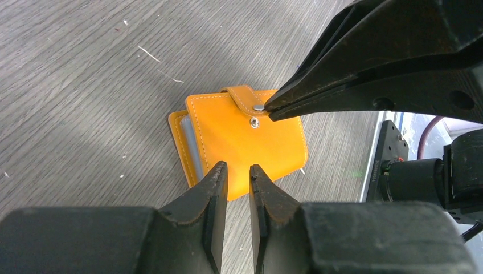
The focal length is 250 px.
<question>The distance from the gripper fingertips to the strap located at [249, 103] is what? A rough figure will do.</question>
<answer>The gap between the jaw tips and the strap located at [249, 103] is about 5 cm.</answer>
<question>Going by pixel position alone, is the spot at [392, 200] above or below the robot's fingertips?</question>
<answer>The spot at [392, 200] appears below the robot's fingertips in the photo.</answer>
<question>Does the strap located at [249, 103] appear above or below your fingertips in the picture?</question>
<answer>The strap located at [249, 103] appears above the fingertips in the picture.</answer>
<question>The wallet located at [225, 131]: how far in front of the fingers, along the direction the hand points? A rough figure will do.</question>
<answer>The gripper's remaining advance to be level with the wallet located at [225, 131] is 3 cm.</answer>
